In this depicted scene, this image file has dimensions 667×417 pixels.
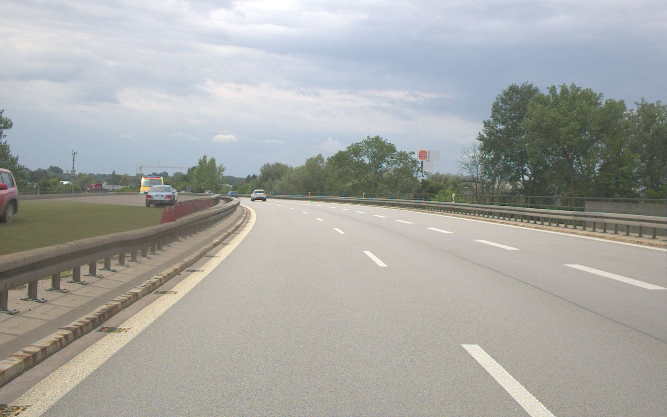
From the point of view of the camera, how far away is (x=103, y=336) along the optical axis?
12162 mm

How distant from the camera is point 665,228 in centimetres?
3405

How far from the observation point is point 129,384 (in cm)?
914

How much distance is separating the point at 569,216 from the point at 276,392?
3864 cm

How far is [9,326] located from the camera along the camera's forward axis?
11.3 metres

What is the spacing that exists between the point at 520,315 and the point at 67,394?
6748 millimetres

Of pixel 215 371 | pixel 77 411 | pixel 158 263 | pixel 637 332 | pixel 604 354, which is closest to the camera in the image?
pixel 77 411

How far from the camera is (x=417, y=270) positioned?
70.6 feet

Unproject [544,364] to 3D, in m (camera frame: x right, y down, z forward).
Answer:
(1.82, 1.36, 10.20)

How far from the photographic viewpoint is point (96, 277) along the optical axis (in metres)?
17.1

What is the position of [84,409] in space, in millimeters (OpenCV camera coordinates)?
(-1663, 1380, 8041)

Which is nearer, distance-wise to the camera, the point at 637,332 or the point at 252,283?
the point at 637,332

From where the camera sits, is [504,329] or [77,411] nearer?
[77,411]

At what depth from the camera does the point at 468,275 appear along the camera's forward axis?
804 inches

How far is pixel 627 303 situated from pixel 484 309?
6.79 feet

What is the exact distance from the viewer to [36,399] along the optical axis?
8537mm

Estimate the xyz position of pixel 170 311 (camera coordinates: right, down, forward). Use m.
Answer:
(-1.96, 1.30, 14.50)

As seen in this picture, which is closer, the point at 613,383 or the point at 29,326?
the point at 613,383

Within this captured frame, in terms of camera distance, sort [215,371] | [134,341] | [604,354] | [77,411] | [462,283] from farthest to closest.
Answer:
1. [462,283]
2. [134,341]
3. [604,354]
4. [215,371]
5. [77,411]

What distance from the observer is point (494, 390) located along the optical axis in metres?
8.84

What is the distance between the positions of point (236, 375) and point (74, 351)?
206cm

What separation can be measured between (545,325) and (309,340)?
2.78 m

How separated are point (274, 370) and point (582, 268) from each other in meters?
13.4
